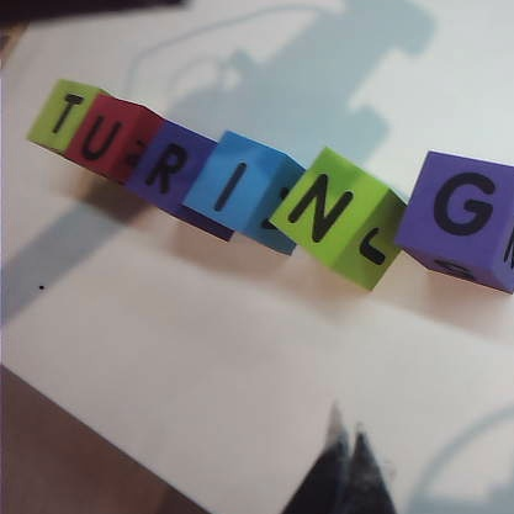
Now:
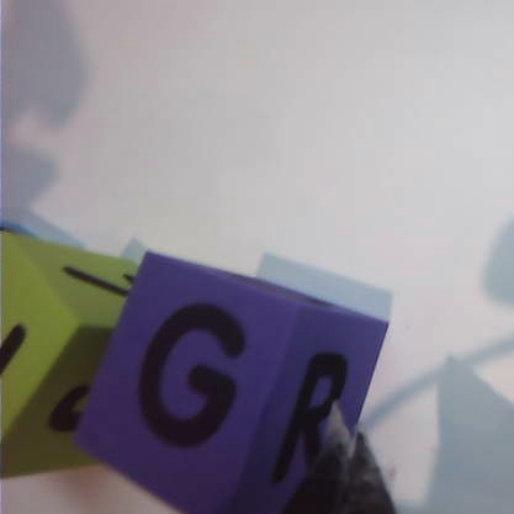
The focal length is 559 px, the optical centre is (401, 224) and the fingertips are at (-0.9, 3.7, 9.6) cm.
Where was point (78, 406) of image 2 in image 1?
[371, 241]
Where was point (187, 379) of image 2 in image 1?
[464, 205]
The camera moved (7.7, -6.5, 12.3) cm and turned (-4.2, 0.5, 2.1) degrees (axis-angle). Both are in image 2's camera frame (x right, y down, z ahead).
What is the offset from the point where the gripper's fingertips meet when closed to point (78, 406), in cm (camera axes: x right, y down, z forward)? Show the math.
Same point in image 1: (371, 241)
Lens distortion: small
Corrected for the turn = (371, 241) rotated by (4.2, -0.5, -2.1) degrees = (366, 201)
Disparity in x = 366 − 78 = 288 px
Pixels from centre = 366 − 401 = -35 px
Depth = (focal length × move right − pixels from centre × move ahead) ÷ disparity = (559 × 7.7 − (-35) × 12.3) ÷ 288 = (4304.3 − (-430.5)) ÷ 288 = 4734.8 ÷ 288 = 16.4 cm
Right of the camera = (x − centre x) × depth ÷ focal length = (78 − 401) × 16.4 ÷ 559 = -9.5 cm
Down from the camera = (y − centre y) × depth ÷ focal length = (406 − 224) × 16.4 ÷ 559 = 5.3 cm
From the fingertips = (right, down, depth) − fingertips = (-9.5, 5.3, 16.4) − (-0.9, 3.7, 9.6) = (-8.6, 1.6, 6.8) cm
Between the fingers? no
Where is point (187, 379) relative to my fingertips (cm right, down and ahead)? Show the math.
Same point in image 1: (464, 205)
Lens distortion: small
Corrected for the turn = (464, 205) rotated by (4.2, -0.5, -2.1) degrees = (458, 162)
Disparity in x = 458 − 187 = 271 px
Pixels from centre = 458 − 401 = 57 px
Depth = (focal length × move right − pixels from centre × move ahead) ÷ disparity = (559 × 7.7 − 57 × 12.3) ÷ 271 = (4304.3 − 701.1) ÷ 271 = 3603.2 ÷ 271 = 13.3 cm
Right of the camera = (x − centre x) × depth ÷ focal length = (187 − 401) × 13.3 ÷ 559 = -5.1 cm
Down from the camera = (y − centre y) × depth ÷ focal length = (379 − 224) × 13.3 ÷ 559 = 3.7 cm
From the fingertips = (right, down, depth) − fingertips = (-5.1, 3.7, 13.3) − (-0.9, 3.7, 9.6) = (-4.2, 0.0, 3.7) cm
Between the fingers? no
